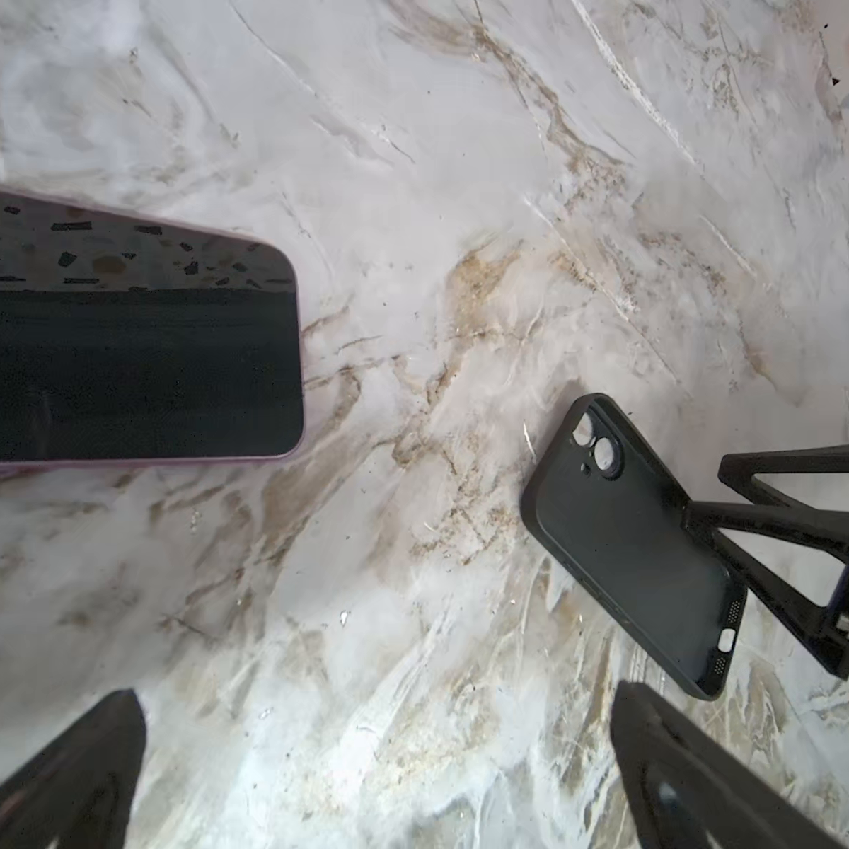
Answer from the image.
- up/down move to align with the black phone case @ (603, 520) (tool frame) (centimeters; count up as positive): -4.3
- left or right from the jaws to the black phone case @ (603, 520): right
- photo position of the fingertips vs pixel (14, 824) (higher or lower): higher
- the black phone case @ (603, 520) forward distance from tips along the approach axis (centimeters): 12.5
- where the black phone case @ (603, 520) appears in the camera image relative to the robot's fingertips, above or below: above
